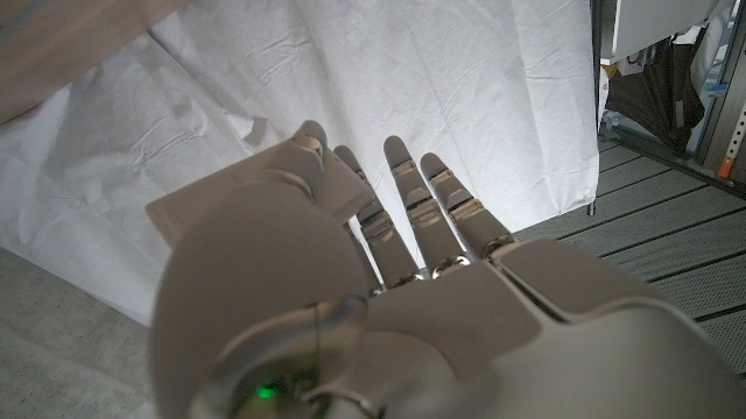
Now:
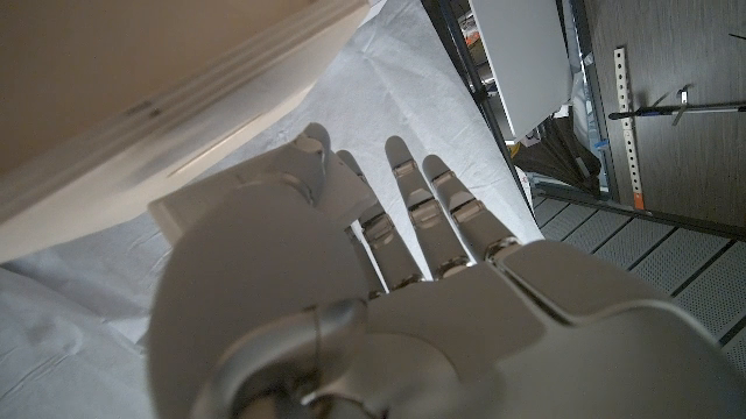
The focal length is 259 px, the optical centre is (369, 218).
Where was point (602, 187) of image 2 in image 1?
[689, 144]
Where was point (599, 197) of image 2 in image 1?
[681, 154]
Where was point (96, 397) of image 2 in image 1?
[212, 172]
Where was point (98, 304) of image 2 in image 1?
[219, 97]
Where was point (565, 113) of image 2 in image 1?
[692, 39]
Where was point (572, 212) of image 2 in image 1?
[641, 165]
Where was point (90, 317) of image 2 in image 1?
[214, 106]
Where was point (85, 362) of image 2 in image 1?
[207, 143]
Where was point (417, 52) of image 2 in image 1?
out of view
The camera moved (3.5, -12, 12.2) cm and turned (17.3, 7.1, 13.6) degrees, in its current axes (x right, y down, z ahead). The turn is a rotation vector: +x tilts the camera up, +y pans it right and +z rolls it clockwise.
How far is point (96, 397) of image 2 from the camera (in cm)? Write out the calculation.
In image 1: (212, 172)
Lens distortion: small, but non-square pixels can throw off triangulation
Depth: about 49.7 cm
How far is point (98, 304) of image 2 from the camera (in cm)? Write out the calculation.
In image 1: (219, 97)
Lens distortion: small, but non-square pixels can throw off triangulation
Depth: about 45.7 cm
